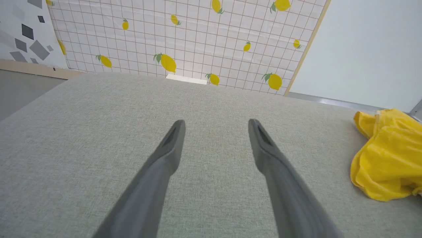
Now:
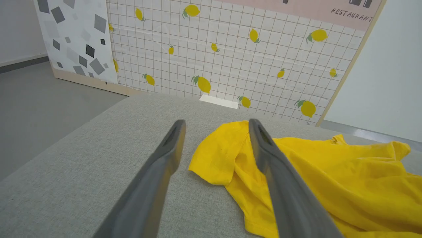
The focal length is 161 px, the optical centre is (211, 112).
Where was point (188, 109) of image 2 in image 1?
[142, 87]
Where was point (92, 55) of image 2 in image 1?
[31, 37]
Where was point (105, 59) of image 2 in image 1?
[47, 41]
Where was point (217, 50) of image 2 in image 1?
[178, 23]
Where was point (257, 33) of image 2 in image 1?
[219, 3]
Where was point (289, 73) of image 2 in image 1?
[255, 46]
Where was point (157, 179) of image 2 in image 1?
on the gripper
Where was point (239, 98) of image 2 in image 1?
[207, 75]
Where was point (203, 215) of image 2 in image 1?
hidden
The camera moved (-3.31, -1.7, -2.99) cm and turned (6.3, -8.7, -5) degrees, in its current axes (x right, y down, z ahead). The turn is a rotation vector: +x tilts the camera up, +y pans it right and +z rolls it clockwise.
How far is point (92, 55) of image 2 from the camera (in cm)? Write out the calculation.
Same point in image 1: (31, 37)
Lens distortion: too large to triangulate
Depth by eye ~ 96.1 cm
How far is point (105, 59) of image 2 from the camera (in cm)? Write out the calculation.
Same point in image 1: (47, 41)
Lens distortion: too large to triangulate
Depth by eye ~ 95.8 cm
